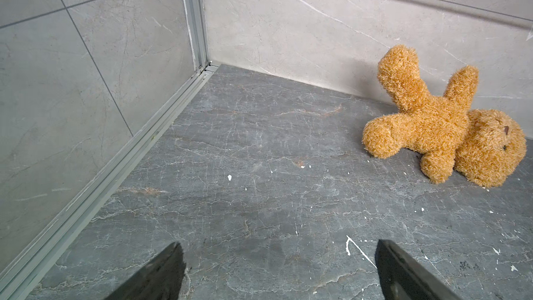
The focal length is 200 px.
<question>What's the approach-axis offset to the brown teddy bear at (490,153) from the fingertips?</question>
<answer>Close to 0.239 m.</answer>
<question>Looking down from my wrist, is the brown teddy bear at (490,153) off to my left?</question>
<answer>No</answer>
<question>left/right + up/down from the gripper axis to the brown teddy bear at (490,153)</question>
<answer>The gripper should go 0.367 m to the right and 0.080 m down.</answer>
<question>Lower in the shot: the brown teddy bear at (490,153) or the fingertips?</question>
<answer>The fingertips are lower in the shot.</answer>
